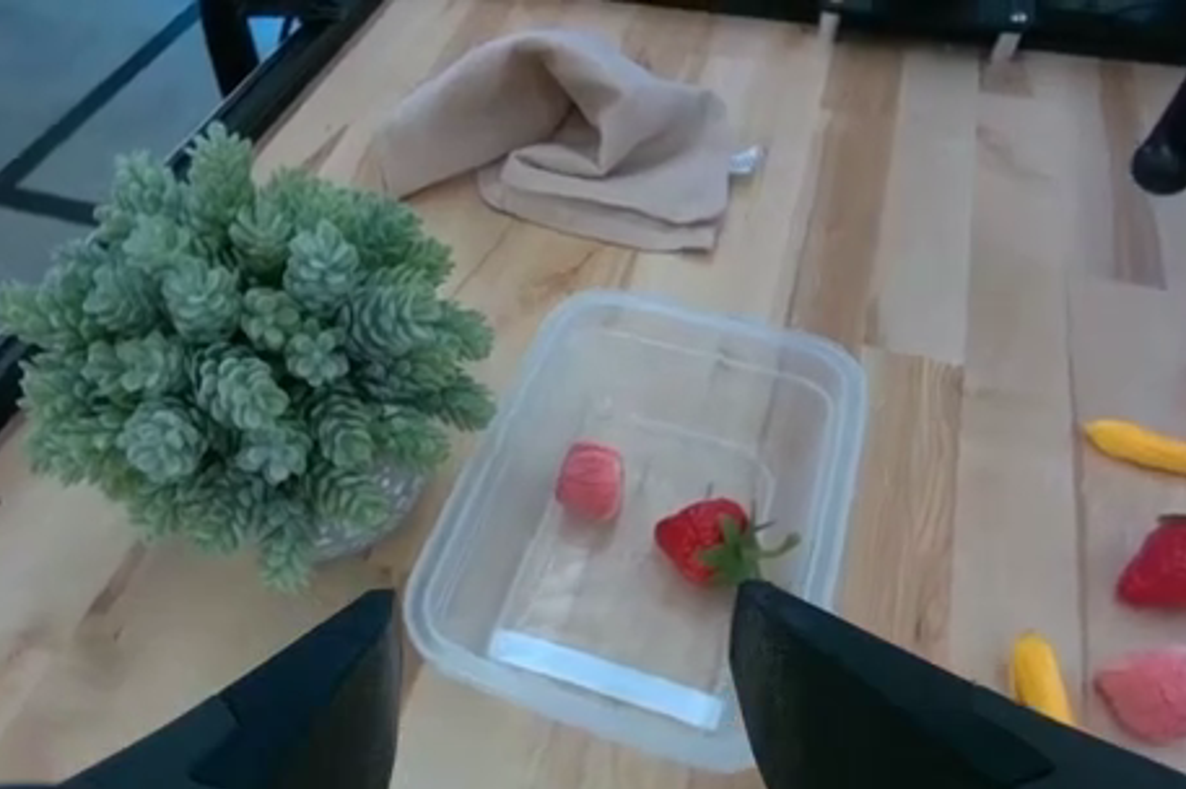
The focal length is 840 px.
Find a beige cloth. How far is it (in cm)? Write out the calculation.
Pixel: (598, 141)
Edge pixels: (409, 96), (728, 167)
Apparent size = √((728 − 409)² + (167 − 96)²) = 327 px
Real size ≈ 17.5 cm
Distance from the camera = focal length × real size / apparent size = 840 × 17.5 / 327 = 45.0 cm
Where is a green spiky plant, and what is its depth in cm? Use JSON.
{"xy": [247, 336], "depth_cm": 23.9}
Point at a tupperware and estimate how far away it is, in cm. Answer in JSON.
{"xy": [559, 619], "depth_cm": 31.1}
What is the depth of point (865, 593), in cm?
31.3
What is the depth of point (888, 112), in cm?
49.5
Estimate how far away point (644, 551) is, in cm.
32.6
